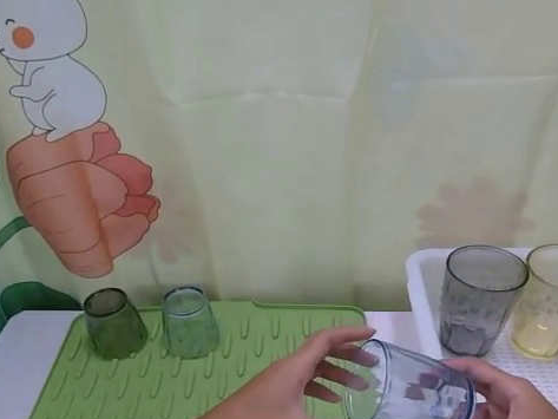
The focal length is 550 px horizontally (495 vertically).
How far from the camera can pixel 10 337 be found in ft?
2.416

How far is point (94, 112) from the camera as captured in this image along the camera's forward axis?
26.09 inches

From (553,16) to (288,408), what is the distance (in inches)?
19.64

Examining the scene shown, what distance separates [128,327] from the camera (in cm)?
69.8

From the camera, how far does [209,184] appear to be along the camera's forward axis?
27.35 inches

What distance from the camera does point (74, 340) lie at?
2.374 ft

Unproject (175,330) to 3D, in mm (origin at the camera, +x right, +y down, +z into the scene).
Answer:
(-138, 177, 714)

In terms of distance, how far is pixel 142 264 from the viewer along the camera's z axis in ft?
2.631

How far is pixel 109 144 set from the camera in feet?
2.272

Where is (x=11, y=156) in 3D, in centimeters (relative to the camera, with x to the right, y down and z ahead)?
(-32.1, -6.9, 64.9)

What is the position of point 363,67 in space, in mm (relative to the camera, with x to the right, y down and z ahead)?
(90, -167, 608)

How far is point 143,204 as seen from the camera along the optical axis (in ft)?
2.451

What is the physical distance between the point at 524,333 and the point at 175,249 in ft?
1.529

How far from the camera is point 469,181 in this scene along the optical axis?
713 millimetres
